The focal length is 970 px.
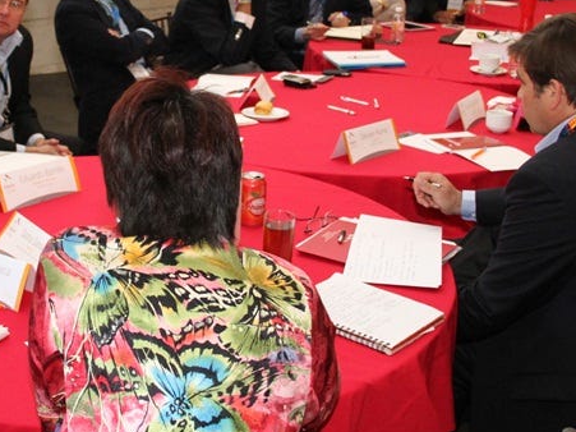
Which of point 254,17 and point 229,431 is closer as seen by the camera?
point 229,431

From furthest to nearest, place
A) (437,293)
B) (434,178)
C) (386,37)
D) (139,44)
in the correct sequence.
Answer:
(386,37)
(139,44)
(434,178)
(437,293)

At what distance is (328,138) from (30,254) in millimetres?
1460

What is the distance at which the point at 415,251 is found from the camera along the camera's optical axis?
2.42m

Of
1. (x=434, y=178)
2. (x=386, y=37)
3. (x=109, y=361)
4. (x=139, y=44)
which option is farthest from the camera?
(x=386, y=37)

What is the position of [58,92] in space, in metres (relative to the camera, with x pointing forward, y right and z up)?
(6.95, -1.69, 0.91)

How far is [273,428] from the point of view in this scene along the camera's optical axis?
135 cm

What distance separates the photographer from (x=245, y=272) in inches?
54.1

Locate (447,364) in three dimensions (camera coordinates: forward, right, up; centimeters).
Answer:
(218, 34, -32)

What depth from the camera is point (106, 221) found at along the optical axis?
2491 millimetres

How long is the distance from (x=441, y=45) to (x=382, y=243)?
3.02 metres

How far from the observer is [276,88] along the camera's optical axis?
160 inches

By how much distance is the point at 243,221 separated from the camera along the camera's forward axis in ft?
8.28

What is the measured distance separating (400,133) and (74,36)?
1718 mm

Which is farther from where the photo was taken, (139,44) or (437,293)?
(139,44)

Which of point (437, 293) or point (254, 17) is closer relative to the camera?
point (437, 293)

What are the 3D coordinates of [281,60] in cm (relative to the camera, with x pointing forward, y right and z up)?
(530, -4, 85)

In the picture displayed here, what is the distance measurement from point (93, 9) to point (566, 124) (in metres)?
2.55

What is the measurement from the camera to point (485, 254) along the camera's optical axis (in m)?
3.28

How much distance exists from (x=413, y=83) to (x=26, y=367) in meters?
2.80

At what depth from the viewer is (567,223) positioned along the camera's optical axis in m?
2.22

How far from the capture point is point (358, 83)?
423 centimetres

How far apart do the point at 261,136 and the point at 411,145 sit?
1.69ft
